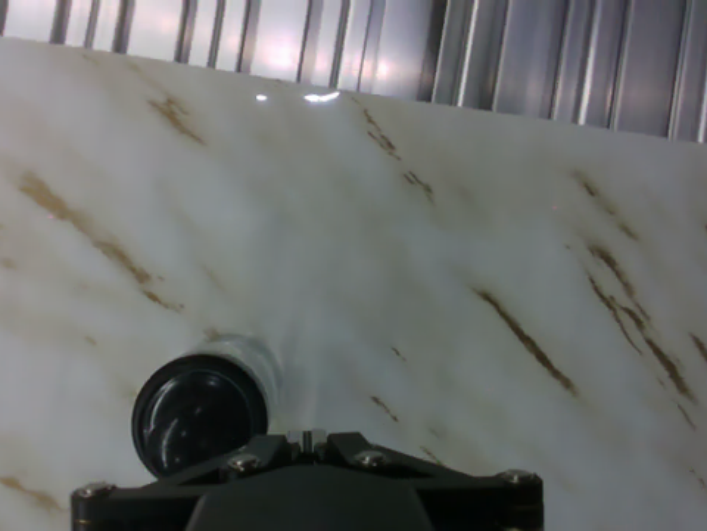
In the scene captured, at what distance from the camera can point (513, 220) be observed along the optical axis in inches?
17.23

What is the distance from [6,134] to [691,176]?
1.450ft

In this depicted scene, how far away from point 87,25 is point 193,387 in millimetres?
258

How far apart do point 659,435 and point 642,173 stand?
0.170 m

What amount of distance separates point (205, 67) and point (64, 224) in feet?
0.445

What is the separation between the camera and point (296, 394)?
425mm

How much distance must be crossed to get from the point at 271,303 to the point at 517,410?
0.566 feet

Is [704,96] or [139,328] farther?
[704,96]

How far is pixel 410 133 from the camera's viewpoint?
43.3cm

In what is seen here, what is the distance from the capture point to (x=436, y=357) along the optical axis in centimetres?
43.2

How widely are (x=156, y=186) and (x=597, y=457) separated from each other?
332mm

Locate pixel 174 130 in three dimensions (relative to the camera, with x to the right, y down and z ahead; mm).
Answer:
(-115, -87, 422)

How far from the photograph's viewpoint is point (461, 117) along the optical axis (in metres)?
0.436

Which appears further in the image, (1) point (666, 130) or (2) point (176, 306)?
(1) point (666, 130)

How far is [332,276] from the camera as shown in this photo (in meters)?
0.428

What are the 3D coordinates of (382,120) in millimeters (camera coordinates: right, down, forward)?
(19, -94, 432)

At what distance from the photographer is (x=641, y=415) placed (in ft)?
1.448

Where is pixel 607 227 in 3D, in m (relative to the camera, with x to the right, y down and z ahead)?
(0.165, -0.024, 0.443)

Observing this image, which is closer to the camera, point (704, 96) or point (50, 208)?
point (50, 208)

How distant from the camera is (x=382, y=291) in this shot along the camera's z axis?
1.411ft

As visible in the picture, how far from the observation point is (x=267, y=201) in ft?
1.396
